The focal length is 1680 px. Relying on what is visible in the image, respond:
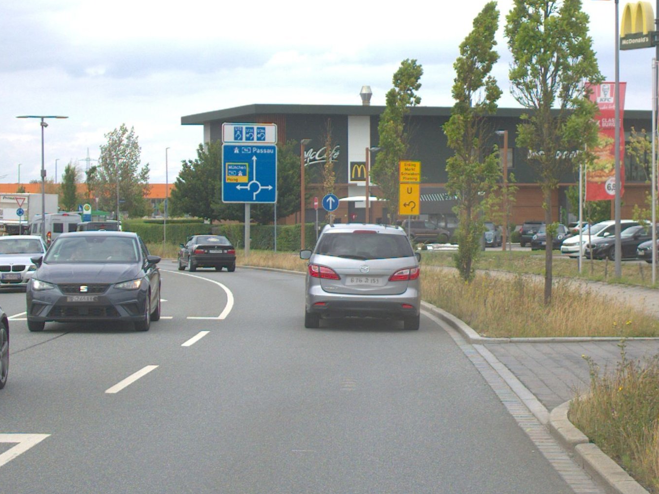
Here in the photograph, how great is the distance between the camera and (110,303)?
77.1 ft

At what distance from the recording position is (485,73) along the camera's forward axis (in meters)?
37.8

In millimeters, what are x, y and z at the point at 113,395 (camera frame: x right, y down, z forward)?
(-1944, 1331, 15070)

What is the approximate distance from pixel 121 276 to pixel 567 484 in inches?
553

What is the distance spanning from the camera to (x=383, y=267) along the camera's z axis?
2419 cm

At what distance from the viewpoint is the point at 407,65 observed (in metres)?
46.5

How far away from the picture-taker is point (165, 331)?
950 inches

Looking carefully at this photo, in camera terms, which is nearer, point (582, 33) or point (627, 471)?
point (627, 471)

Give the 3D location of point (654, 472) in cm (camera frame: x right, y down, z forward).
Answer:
(188, 130, 971)

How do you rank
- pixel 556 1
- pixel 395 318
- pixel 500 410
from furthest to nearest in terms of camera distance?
pixel 556 1 > pixel 395 318 > pixel 500 410

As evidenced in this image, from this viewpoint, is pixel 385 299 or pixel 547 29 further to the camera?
pixel 547 29

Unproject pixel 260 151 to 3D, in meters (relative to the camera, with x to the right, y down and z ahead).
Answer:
(-3.09, -4.25, 74.91)

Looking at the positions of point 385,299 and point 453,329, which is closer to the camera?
point 385,299

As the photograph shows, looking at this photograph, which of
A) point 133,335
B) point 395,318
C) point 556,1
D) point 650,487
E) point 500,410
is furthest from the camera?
point 556,1

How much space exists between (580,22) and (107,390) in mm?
13341

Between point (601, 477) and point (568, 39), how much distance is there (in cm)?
1672

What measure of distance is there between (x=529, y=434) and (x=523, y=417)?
1.21 m

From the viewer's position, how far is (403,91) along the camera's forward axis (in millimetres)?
48307

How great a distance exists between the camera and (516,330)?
2452 cm

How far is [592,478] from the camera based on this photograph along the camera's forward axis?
10.5 meters

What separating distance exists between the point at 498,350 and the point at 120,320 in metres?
5.54

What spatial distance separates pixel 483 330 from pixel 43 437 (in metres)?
12.9

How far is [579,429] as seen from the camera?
12275 mm
